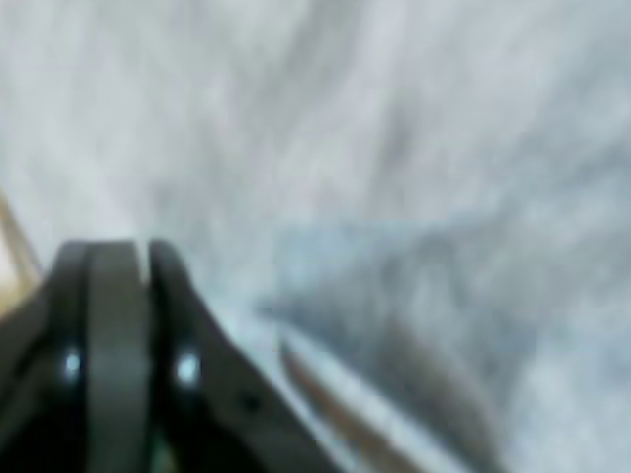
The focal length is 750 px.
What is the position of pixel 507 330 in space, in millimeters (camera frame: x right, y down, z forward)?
(37, 20, 164)

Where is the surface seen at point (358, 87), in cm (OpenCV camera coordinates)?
(0.7, -2.9, 15.8)

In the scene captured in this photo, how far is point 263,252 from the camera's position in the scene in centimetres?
16.8

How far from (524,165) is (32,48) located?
10.6cm

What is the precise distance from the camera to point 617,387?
16.5 cm

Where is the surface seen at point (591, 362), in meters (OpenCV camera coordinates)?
(0.052, 0.026, 0.165)

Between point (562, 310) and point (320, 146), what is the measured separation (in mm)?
57

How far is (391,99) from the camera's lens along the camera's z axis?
0.16m

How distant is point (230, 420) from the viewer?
8.2cm

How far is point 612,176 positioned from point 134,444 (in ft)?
0.34

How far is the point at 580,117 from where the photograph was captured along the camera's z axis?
0.509ft

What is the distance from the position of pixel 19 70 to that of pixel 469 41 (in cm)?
9.4

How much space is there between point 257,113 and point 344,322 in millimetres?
49

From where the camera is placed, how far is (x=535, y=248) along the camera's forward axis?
163 mm

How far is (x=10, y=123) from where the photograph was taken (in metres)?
0.17

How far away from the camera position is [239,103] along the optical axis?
16.2cm

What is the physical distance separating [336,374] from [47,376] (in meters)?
0.09

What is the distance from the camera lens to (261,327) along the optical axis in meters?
0.17
